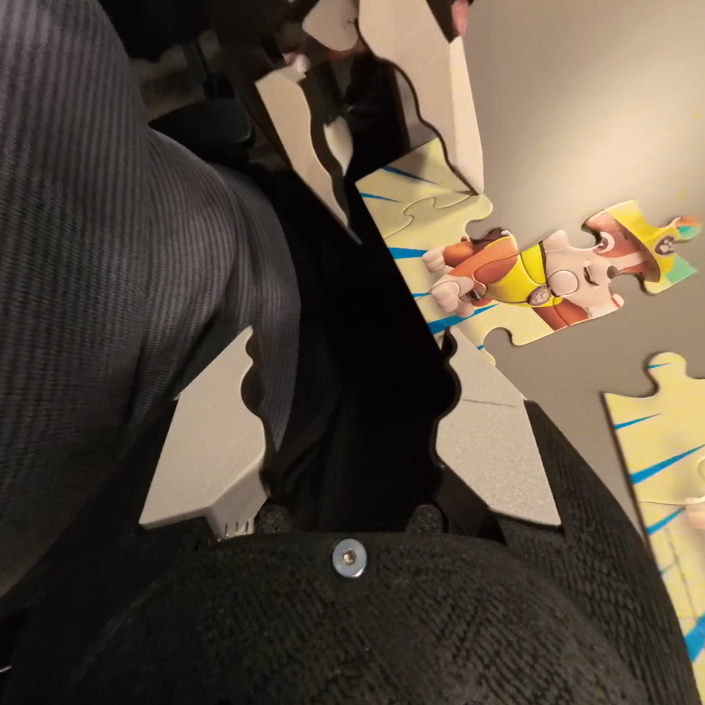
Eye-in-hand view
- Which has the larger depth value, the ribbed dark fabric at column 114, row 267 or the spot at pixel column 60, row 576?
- the ribbed dark fabric at column 114, row 267
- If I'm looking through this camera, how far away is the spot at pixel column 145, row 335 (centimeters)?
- about 14.9 cm
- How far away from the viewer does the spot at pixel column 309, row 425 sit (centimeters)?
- about 21.5 cm
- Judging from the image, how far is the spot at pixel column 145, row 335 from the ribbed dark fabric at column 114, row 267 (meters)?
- about 0.034 m
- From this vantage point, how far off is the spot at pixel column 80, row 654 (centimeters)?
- about 4.3 cm
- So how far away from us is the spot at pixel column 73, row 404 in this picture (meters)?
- about 0.123 m
